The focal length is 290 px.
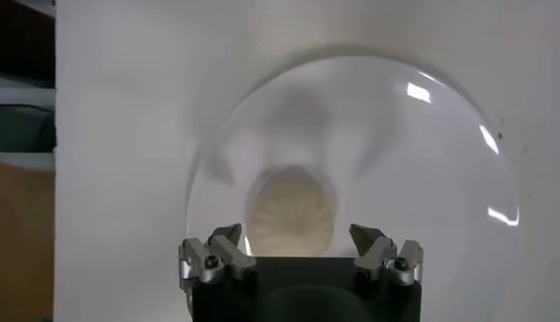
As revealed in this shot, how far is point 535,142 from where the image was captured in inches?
11.64

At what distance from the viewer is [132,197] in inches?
10.60

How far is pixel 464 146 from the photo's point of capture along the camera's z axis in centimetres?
28.0

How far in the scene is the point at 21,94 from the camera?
28.29 inches

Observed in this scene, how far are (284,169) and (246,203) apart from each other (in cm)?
4.8

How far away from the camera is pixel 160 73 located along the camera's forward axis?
0.271m

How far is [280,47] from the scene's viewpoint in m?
0.278

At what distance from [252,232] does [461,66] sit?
266 mm

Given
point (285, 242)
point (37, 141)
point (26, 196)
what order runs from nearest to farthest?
point (285, 242) < point (37, 141) < point (26, 196)

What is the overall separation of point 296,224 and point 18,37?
2.479ft

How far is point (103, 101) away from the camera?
26.8 centimetres

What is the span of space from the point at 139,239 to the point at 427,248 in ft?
0.922

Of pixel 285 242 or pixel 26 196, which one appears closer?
pixel 285 242

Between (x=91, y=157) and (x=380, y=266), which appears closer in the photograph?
(x=380, y=266)

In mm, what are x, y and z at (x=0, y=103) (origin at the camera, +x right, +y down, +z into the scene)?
(-711, -147, 717)

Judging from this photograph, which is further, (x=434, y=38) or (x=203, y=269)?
(x=434, y=38)

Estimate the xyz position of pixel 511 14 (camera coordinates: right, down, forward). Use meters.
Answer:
(0.235, -0.152, 0.293)

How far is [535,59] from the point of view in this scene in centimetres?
29.5

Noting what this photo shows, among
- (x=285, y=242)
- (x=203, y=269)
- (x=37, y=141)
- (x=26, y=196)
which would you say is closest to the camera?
(x=203, y=269)

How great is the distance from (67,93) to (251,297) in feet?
0.858

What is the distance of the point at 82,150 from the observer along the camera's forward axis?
0.874ft

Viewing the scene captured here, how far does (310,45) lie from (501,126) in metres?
0.214

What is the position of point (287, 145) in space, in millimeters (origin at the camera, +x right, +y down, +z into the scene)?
(4, -15, 269)
